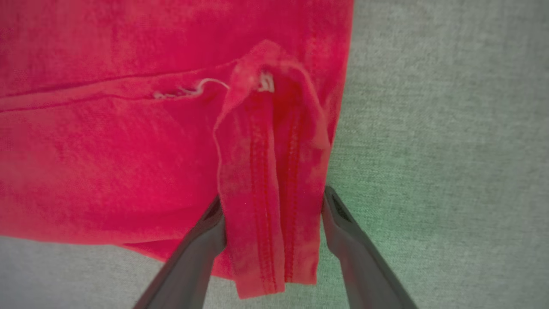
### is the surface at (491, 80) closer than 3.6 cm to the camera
No

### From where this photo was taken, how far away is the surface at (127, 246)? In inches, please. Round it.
5 in from the camera.

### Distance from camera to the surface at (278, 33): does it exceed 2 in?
Yes

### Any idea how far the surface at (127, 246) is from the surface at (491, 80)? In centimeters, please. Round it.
My estimate is 19 cm.

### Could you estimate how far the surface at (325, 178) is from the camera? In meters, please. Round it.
It's 0.09 m away.

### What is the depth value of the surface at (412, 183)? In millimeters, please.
Roughly 90 mm from the viewpoint.

